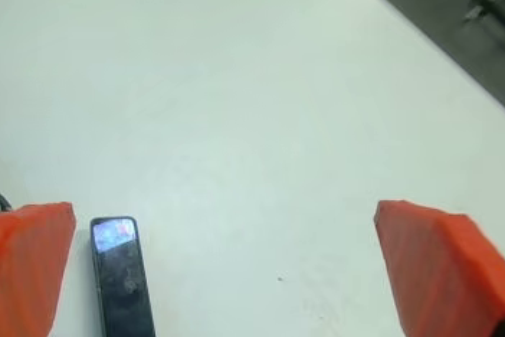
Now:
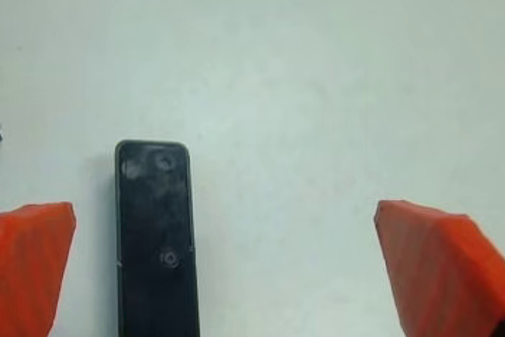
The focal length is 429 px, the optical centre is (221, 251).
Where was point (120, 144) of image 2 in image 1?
[92, 220]
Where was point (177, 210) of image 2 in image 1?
[132, 255]
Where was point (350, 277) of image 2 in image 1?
[250, 290]
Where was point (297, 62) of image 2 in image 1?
[198, 164]
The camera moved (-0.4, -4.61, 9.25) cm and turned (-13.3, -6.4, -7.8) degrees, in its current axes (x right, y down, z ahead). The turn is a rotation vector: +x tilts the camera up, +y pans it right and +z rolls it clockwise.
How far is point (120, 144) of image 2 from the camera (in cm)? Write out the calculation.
In image 1: (92, 220)
Lens distortion: small
Without the rotation = (92, 220) rotated by (13.3, 6.4, 7.8) degrees = (150, 104)
Disparity in y = 104 - 144 = -40 px
Pixels from centre = 104 - 251 = -147 px
Depth = (focal length * move down - pixels from centre * move ahead) / disparity = (429 * (-4.61) - (-147) * 9.25) / (-40) = (-1977.69 - (-1359.75)) / (-40) = -617.94 / (-40) = 15.4 cm
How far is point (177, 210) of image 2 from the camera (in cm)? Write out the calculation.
In image 1: (132, 255)
Lens distortion: small
Without the rotation = (132, 255) rotated by (13.3, 6.4, 7.8) degrees = (186, 146)
Disparity in y = 146 - 210 = -64 px
Pixels from centre = 146 - 251 = -105 px
Depth = (focal length * move down - pixels from centre * move ahead) / disparity = (429 * (-4.61) - (-105) * 9.25) / (-64) = (-1977.69 - (-971.25)) / (-64) = -1006.44 / (-64) = 15.7 cm
